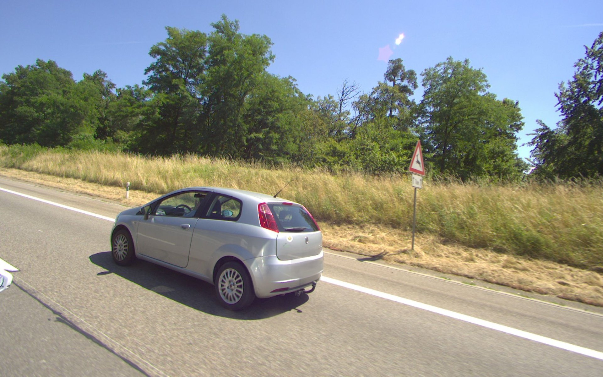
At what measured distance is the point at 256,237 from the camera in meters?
3.71

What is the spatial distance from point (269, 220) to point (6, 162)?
4142cm

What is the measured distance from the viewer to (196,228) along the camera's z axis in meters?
4.26

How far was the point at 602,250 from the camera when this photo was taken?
8.41 m

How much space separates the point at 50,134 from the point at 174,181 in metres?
54.2

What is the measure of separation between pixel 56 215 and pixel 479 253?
42.6 feet

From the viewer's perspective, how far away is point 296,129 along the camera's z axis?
37230 millimetres

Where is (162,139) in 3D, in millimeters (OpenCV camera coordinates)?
(-18448, -7238, 40774)

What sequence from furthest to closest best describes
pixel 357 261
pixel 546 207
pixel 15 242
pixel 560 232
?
pixel 546 207
pixel 560 232
pixel 357 261
pixel 15 242

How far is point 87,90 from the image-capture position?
5867 cm

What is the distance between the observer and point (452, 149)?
33.8m

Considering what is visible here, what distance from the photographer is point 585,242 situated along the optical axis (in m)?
8.80

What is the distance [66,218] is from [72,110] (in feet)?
197

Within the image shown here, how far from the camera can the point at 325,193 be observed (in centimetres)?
1356

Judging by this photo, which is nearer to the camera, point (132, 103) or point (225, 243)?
point (225, 243)

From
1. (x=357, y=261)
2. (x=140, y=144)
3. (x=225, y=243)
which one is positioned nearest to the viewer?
(x=225, y=243)

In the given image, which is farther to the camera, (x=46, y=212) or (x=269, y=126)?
(x=269, y=126)

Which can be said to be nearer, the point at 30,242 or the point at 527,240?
the point at 30,242

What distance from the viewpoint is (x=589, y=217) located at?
9.52m

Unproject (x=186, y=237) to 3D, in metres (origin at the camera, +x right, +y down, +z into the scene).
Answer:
(-1.62, 0.54, 4.34)

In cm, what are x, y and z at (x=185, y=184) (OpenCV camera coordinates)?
(-665, -66, 1760)

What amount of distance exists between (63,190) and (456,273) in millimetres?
23164

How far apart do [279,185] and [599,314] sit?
11.5 meters
